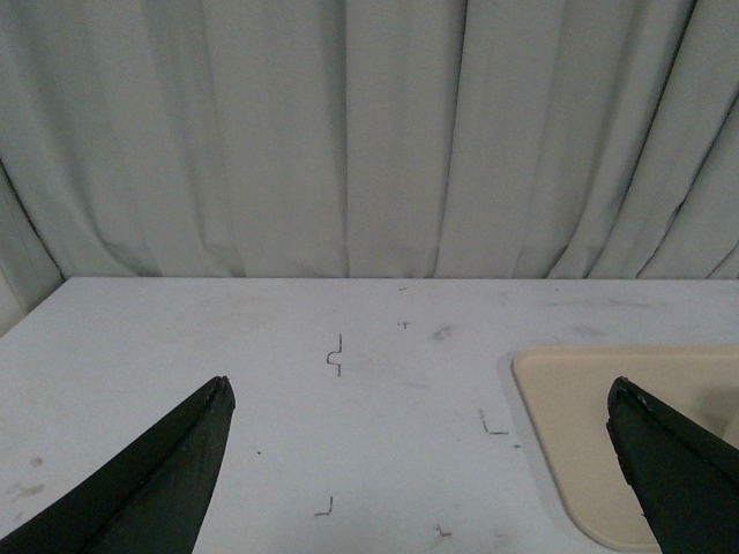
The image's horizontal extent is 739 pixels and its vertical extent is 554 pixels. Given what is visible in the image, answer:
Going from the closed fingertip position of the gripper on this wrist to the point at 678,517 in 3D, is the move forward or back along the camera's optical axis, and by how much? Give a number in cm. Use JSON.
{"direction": "back", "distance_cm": 2.1}

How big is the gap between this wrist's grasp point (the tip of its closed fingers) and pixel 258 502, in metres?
0.30

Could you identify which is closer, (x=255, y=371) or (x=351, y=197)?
(x=255, y=371)

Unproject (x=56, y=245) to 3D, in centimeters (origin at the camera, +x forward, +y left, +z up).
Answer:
(60.1, 41.2, 5.1)

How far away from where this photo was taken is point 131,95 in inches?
18.82

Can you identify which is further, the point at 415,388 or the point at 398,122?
the point at 398,122

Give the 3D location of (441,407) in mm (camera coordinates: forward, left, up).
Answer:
(435, -68, -117)

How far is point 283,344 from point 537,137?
0.36 metres

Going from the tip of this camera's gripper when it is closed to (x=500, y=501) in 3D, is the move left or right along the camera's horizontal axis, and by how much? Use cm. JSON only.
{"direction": "right", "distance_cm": 9.2}

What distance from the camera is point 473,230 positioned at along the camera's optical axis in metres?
0.58

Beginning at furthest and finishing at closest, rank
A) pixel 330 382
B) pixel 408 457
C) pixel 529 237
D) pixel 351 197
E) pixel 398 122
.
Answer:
pixel 529 237, pixel 351 197, pixel 398 122, pixel 330 382, pixel 408 457

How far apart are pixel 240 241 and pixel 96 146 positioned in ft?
0.63

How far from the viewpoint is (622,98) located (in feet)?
1.60

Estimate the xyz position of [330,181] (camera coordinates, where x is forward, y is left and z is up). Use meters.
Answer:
(0.543, 0.045, 0.120)

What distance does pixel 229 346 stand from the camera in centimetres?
51.3

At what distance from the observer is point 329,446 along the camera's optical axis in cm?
39.7

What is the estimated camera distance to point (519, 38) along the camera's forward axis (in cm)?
45.0

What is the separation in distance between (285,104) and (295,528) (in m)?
0.40

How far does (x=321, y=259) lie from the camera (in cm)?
61.2

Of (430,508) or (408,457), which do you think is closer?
(430,508)

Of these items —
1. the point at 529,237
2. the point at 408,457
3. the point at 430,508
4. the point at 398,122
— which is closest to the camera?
the point at 430,508

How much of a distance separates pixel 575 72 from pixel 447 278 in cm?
28.8

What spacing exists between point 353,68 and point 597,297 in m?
0.41

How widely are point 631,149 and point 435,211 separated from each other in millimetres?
230

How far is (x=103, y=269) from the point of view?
63.3cm

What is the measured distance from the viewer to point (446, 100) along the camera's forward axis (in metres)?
0.49

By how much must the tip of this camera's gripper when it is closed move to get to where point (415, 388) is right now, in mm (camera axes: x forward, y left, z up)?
(356, -37, -82)
